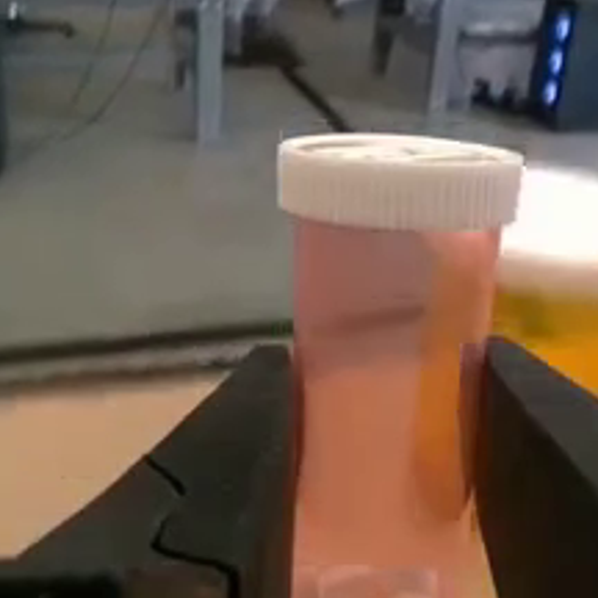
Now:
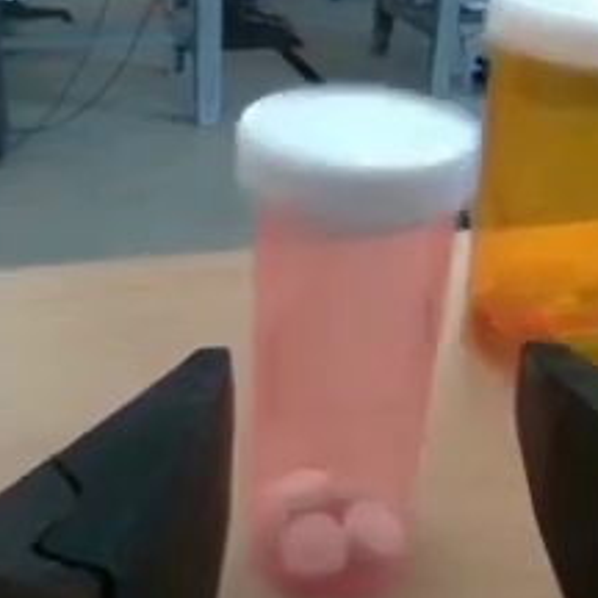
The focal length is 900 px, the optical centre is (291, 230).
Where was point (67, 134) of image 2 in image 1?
[68, 150]
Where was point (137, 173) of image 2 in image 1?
[136, 190]
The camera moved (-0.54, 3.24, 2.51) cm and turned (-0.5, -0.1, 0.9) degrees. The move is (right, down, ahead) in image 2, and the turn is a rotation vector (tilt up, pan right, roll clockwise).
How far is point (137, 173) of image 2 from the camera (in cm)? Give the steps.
Match in image 1: (136, 190)
Lens distortion: small
Without the rotation = (136, 190) rotated by (0.5, 0.1, -0.9) degrees = (137, 185)
Parallax in y = 185 − 173 = 12 px
Pixels from centre = 185 − 230 = -45 px
Depth = (focal length × move down − pixels from centre × move ahead) / parallax = (900 × 3.24 − (-45) × 2.51) / 12 = (2916 − (-112.95)) / 12 = 3028.95 / 12 = 252.4 cm
